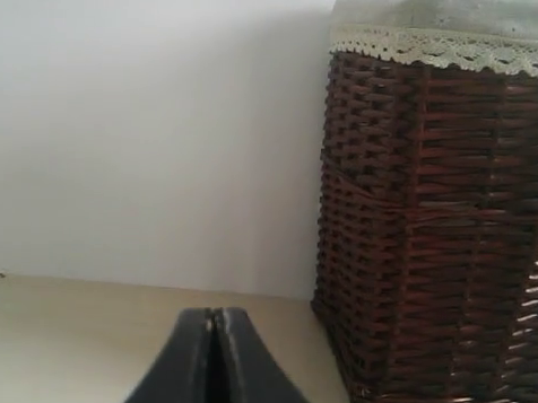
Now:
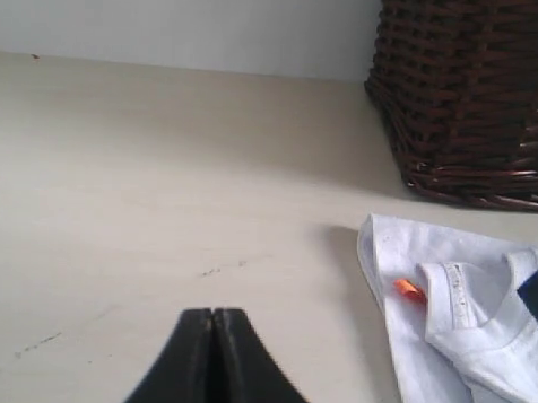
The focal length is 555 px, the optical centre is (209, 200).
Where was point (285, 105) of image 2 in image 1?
hidden
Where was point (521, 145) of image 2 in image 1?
[452, 374]
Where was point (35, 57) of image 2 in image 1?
[2, 275]
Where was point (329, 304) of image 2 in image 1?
out of view
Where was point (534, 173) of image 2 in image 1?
[469, 400]
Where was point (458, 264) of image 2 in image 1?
out of view
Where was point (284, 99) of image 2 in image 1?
hidden
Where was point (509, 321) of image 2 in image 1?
out of view
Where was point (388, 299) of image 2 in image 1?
out of view
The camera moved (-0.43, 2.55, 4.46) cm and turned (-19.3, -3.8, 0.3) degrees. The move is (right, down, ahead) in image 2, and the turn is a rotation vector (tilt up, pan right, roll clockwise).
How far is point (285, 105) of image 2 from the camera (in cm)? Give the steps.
Same point in image 1: hidden, so can't triangulate
Estimated depth ~ 60.9 cm
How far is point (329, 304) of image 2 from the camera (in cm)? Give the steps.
Same point in image 1: out of view, so can't triangulate
Estimated depth ~ 36.7 cm
